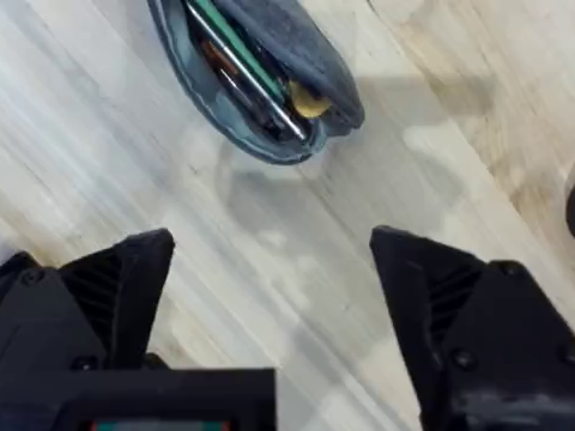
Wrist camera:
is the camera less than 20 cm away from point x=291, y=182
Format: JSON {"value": false}
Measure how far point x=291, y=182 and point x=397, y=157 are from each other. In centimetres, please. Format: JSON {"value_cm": 9.8}
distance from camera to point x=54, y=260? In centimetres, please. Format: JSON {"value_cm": 44.5}
